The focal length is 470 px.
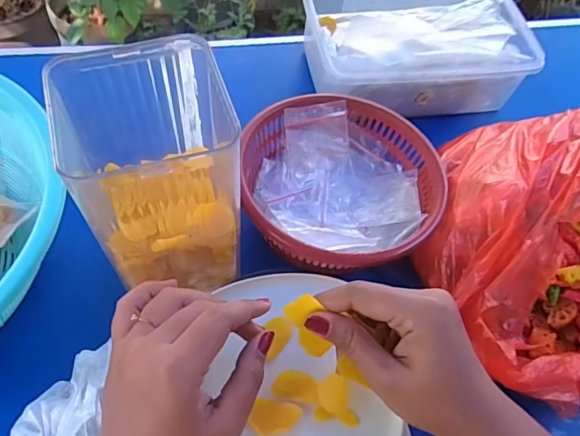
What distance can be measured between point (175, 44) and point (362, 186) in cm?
21.8

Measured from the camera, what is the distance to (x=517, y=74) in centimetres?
53.5

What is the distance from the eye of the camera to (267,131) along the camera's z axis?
17.54 inches

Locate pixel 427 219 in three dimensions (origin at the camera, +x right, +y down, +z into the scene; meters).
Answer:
(0.114, 0.003, 0.406)

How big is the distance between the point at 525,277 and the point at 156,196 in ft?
0.925

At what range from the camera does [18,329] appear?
365 millimetres

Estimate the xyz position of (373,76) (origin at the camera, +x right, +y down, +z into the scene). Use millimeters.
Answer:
(83, -141, 499)

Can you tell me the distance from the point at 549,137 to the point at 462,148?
0.069m

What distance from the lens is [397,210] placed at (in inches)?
16.91

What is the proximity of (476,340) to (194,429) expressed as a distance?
211mm

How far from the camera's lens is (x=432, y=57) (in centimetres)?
50.9

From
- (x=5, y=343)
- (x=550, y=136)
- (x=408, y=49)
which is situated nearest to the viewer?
(x=5, y=343)

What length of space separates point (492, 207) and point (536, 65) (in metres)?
0.228

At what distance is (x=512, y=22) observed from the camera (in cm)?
55.7

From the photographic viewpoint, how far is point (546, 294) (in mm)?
376

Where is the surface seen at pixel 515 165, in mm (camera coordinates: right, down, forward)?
(183, -41, 405)

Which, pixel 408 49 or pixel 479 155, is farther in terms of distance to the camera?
pixel 408 49

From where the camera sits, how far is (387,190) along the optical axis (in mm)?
450

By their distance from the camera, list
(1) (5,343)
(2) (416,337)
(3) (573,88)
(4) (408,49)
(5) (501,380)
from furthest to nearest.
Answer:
(3) (573,88) > (4) (408,49) > (1) (5,343) > (5) (501,380) > (2) (416,337)

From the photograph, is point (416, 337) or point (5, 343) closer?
point (416, 337)

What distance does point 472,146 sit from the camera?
1.482 ft

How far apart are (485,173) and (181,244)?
25.5 cm

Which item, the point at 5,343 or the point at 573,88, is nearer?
the point at 5,343
